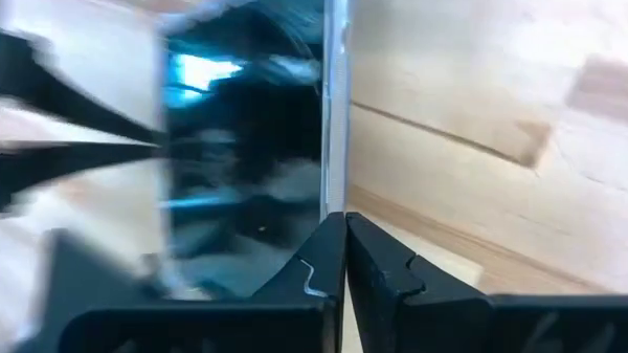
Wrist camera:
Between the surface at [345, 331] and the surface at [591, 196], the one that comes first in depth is the surface at [591, 196].
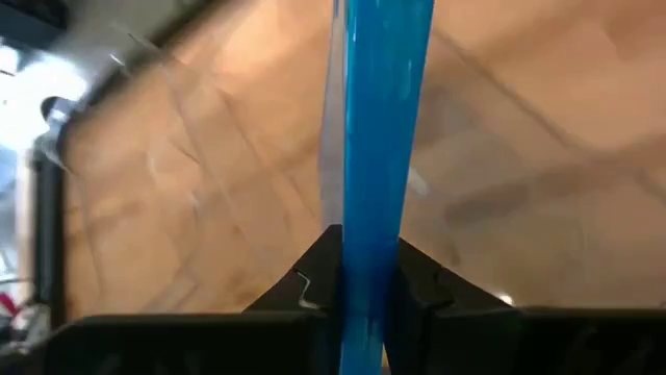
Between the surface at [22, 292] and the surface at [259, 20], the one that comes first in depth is the surface at [259, 20].
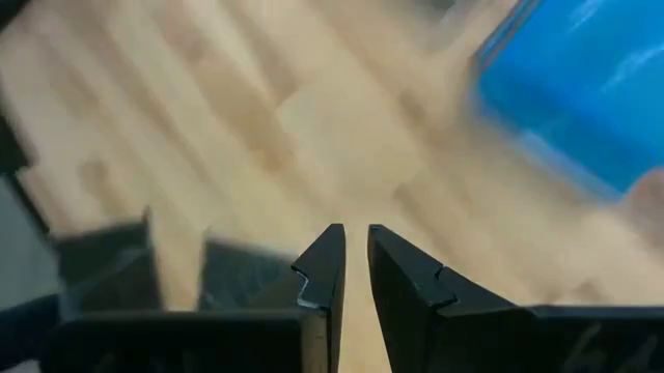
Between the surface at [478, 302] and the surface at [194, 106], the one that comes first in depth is the surface at [478, 302].
